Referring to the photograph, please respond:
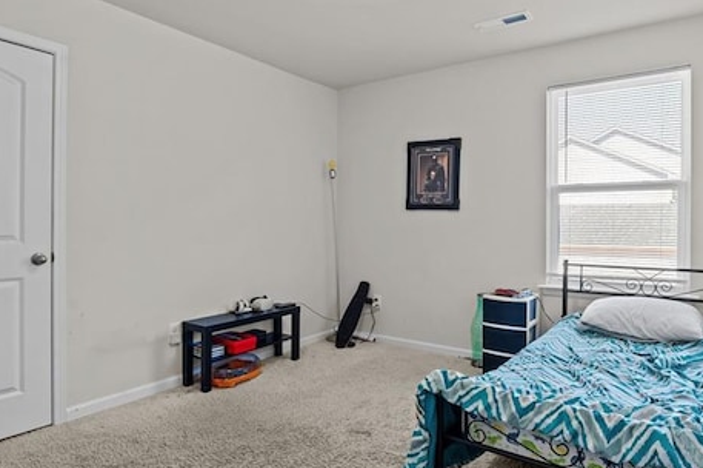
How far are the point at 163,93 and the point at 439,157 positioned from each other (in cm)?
226

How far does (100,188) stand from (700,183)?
12.5 ft

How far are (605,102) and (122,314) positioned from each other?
3632mm

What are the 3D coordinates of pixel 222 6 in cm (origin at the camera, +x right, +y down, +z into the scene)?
(-81, -142, 305)

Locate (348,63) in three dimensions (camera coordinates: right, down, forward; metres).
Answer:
(-0.02, -1.45, 4.14)

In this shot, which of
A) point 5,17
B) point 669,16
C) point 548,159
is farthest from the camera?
point 548,159

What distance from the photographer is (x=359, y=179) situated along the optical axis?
479 cm

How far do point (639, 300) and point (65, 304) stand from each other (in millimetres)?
3409

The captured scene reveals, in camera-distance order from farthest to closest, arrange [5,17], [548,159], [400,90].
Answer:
[400,90] > [548,159] > [5,17]

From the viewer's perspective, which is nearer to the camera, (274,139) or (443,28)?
(443,28)

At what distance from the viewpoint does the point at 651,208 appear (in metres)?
3.37

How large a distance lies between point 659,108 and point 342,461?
3.04m

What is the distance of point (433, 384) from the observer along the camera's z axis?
1811 millimetres

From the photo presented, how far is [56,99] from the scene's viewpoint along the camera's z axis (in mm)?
2789

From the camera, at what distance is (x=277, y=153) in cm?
427

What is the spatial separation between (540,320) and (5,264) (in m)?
3.47

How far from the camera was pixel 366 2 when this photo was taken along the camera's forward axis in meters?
2.97

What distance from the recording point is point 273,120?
4.22 m

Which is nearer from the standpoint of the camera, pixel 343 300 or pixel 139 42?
pixel 139 42

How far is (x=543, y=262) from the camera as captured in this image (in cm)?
377

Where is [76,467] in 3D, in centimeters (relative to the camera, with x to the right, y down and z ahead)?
(-128, 108, 237)

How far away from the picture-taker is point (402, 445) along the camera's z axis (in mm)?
2542

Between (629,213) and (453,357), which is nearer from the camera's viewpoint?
(629,213)
